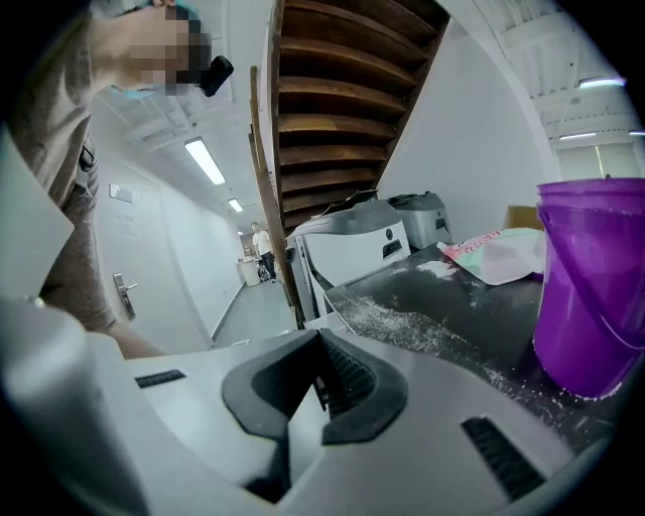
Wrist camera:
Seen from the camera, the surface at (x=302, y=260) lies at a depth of 81.3 cm.
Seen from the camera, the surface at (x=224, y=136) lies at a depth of 146.9 cm.
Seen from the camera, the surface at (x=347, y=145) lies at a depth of 123.8 cm.
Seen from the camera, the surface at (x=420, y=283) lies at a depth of 29.4 cm.
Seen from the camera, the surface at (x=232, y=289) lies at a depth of 302.8 cm.
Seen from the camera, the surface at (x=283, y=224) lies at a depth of 171.7 cm.
